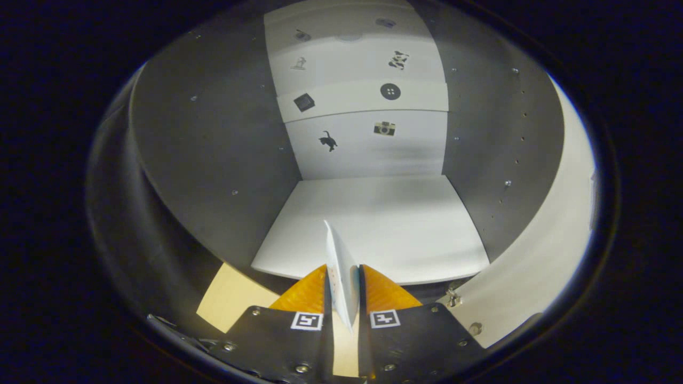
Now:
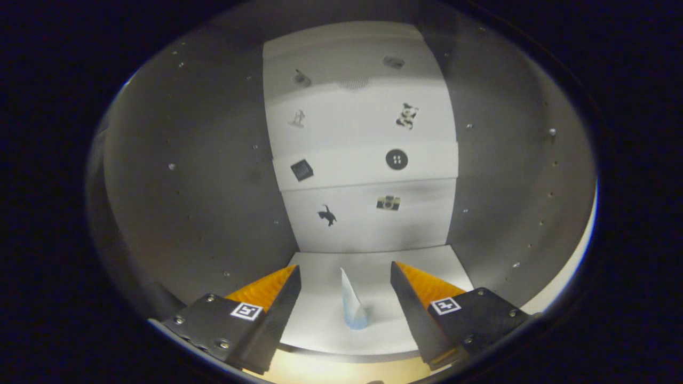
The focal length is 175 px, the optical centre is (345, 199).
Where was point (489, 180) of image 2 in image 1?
[471, 107]
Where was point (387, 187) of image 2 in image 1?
[382, 114]
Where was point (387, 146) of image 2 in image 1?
[381, 81]
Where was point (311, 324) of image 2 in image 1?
[314, 240]
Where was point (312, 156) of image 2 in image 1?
[313, 90]
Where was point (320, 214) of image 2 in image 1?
[321, 140]
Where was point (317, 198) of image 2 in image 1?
[318, 126]
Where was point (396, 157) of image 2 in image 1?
[389, 89]
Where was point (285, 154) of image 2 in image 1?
[288, 91]
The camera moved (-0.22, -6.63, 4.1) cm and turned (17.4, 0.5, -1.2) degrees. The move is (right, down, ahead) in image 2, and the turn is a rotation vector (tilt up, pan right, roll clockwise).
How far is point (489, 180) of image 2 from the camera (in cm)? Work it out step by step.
In image 1: (471, 107)
Lens distortion: too large to triangulate
Depth ≈ 17.5 cm
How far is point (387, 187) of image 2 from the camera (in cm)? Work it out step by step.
In image 1: (382, 114)
Lens distortion: too large to triangulate
Depth ≈ 31.8 cm
